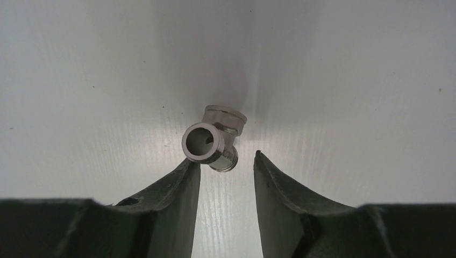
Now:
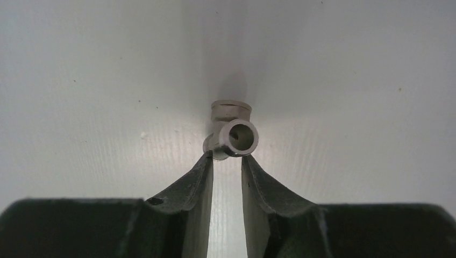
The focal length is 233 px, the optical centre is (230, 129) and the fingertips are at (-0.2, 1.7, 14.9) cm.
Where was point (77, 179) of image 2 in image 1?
[87, 181]
